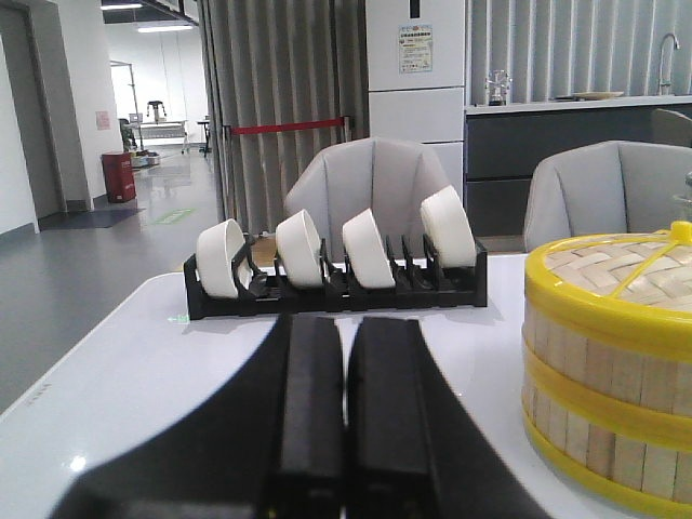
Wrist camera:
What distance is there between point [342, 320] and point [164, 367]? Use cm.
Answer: About 22.2 centimeters.
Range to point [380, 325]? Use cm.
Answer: About 11.0 centimeters.
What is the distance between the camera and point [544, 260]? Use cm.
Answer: About 44.0 centimeters.
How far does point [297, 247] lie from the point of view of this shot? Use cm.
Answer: About 71.1 centimeters.
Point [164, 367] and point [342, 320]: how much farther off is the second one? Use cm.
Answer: About 9.5 centimeters.
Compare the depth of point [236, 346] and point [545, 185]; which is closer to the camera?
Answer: Point [236, 346].
